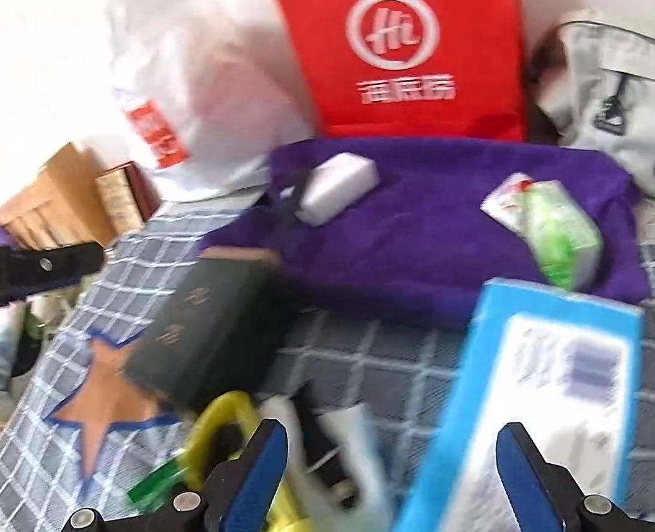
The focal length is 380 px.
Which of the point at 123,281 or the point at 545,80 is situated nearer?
the point at 545,80

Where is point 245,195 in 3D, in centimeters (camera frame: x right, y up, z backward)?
(-10.5, 9.0, -47.0)

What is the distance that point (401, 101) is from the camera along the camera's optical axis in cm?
36.6

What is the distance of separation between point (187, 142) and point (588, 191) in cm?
41.3

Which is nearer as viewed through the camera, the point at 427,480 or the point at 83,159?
the point at 427,480

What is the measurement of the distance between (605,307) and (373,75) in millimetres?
312

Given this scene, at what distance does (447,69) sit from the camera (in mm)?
319

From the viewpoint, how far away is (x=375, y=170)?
0.397 meters

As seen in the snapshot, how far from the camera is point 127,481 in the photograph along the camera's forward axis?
0.764 ft

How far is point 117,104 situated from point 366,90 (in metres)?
0.310

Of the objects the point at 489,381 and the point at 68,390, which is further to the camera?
the point at 68,390

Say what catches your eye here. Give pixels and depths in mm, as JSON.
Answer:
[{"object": "blue box", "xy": [556, 402], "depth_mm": 132}, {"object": "dark green book", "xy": [203, 327], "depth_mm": 230}, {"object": "green tissue pack", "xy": [559, 231], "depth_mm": 211}, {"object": "purple towel", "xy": [444, 230], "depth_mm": 311}, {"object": "white block", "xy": [336, 183], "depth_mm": 360}]

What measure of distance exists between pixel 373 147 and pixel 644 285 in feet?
0.982

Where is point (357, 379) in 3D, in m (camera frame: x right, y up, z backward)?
(0.019, -0.073, -0.239)

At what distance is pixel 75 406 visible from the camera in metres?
0.313

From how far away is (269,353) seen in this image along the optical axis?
0.266 metres

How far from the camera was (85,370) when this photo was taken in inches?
13.54

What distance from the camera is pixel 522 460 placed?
79 mm
